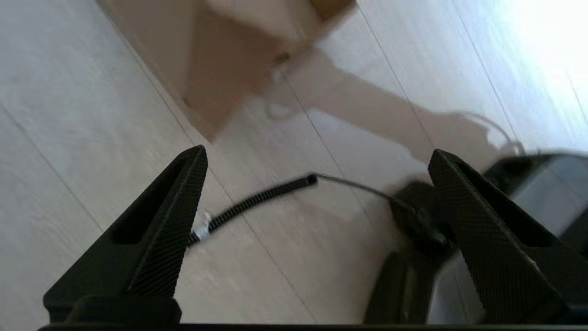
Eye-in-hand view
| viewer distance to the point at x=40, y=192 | 504 mm. |
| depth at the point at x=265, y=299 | 592 mm. |
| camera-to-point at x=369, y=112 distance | 609 mm. |
